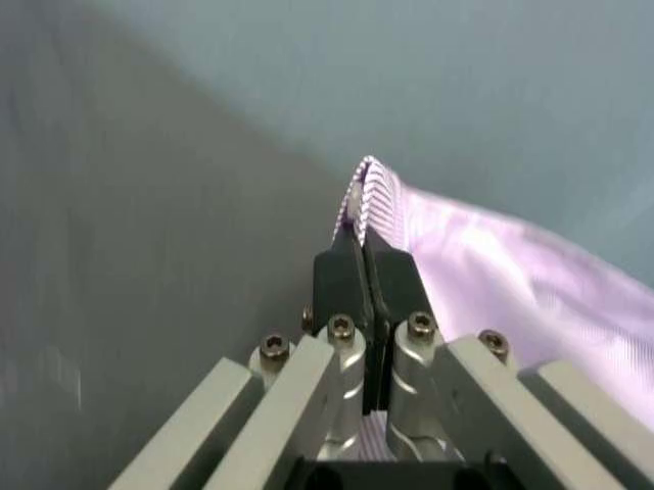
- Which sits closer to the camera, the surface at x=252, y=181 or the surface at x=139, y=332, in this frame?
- the surface at x=139, y=332
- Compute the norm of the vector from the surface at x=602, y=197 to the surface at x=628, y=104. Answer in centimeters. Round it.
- 10 cm
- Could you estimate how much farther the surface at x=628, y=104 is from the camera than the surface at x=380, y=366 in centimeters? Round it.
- 28 cm
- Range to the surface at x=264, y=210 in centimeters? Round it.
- 27 cm
